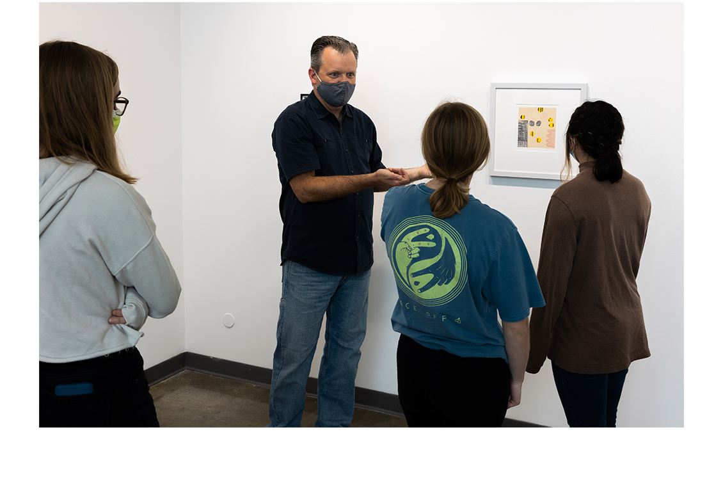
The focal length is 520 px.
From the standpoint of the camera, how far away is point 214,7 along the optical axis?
3.17 metres

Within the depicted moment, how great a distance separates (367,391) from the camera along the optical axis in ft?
9.78

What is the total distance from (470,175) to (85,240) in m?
1.02

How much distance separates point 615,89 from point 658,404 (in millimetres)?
1450

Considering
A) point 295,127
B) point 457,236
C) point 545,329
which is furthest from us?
point 295,127

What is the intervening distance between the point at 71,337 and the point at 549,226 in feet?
4.60

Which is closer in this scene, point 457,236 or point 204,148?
point 457,236

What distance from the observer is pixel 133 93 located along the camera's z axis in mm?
2998

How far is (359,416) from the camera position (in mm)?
2867

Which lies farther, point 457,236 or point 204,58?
point 204,58

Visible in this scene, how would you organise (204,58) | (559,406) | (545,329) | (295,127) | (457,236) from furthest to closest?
(204,58) > (559,406) > (295,127) > (545,329) > (457,236)

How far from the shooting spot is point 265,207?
3.18m

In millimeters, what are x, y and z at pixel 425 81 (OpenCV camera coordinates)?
(327, -813, 2664)

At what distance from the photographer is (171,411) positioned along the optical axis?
2.91m

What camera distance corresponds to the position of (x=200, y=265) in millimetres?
3451

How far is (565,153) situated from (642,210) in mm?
823

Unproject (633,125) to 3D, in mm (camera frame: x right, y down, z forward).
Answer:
(1199, -507, 2291)

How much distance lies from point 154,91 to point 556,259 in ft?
8.51

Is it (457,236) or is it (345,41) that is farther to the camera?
(345,41)

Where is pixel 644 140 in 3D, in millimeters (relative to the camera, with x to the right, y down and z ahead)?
(1246, -438, 2283)

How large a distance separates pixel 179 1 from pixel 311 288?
2.18m

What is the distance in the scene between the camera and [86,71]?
4.28ft

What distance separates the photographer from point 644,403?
7.93ft
